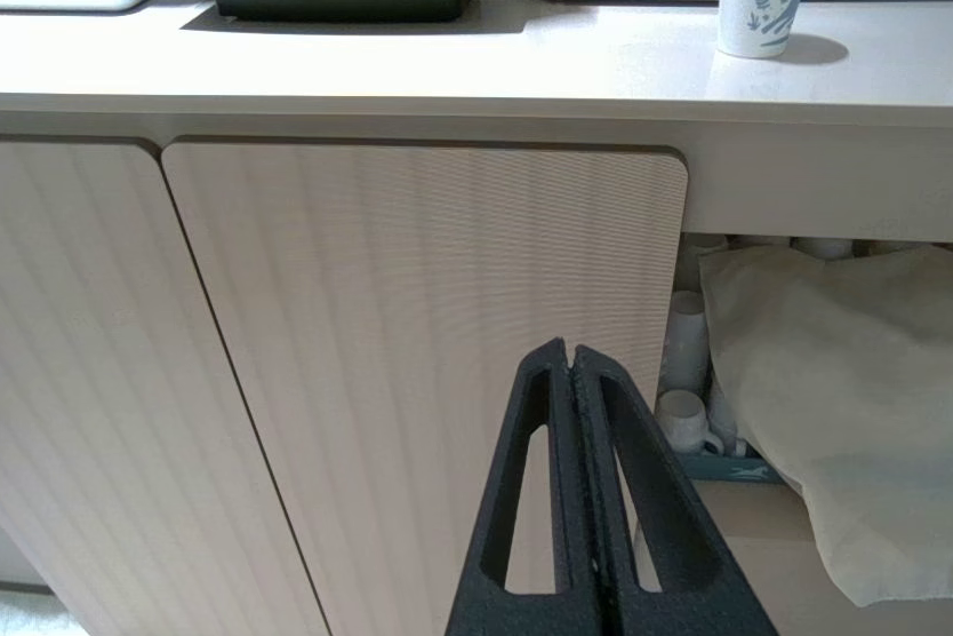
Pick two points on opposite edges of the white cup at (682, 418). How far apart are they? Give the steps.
Real size ≈ 8.0 cm
Edges: (669, 392), (700, 452)
Apparent size = √((700 − 669)² + (452 − 392)²) = 68 px
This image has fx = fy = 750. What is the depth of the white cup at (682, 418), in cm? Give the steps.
Distance from the camera = focal length × real size ÷ apparent size = 750 × 8.0 ÷ 68 = 88.2 cm
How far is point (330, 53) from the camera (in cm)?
60.4
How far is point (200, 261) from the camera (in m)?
0.644
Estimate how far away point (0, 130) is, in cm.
58.9
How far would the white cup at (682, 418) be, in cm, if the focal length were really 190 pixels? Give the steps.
Distance from the camera = focal length × real size ÷ apparent size = 190 × 8.0 ÷ 68 = 22.4 cm
